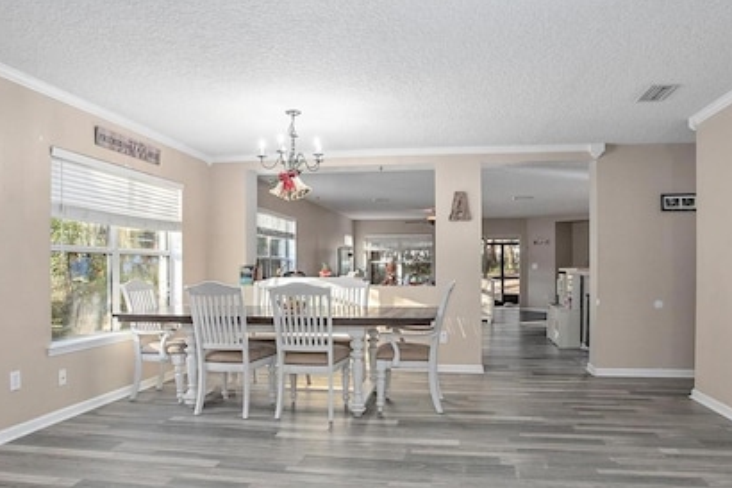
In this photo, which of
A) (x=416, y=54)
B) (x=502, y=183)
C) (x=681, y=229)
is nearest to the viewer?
(x=416, y=54)

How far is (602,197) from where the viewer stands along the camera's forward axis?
558cm

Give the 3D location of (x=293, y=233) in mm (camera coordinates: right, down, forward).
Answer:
(-1370, -186, 10026)

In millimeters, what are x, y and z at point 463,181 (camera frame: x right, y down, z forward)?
(1092, -687, 5852)

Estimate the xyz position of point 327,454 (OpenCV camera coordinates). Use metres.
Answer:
(-0.23, 1.30, 3.14)

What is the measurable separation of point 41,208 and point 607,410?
4580 mm

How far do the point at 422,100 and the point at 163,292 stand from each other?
331 centimetres

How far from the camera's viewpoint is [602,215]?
5.58 m

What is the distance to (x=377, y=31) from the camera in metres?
2.93

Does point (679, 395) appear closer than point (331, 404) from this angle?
No

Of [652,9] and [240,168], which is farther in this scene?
[240,168]

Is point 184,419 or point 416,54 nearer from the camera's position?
point 416,54

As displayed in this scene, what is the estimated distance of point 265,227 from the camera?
8870 millimetres

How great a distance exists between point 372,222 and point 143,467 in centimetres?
1210

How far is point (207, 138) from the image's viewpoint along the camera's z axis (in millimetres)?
5394

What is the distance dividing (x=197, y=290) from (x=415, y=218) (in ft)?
35.1

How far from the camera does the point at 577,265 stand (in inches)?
503

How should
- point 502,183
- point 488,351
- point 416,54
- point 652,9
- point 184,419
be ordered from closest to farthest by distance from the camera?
1. point 652,9
2. point 416,54
3. point 184,419
4. point 488,351
5. point 502,183

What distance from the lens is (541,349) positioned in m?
7.26

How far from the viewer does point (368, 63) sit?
11.2ft

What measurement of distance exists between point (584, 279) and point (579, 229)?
6083mm

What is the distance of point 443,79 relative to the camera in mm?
3699

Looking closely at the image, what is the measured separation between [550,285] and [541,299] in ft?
1.49
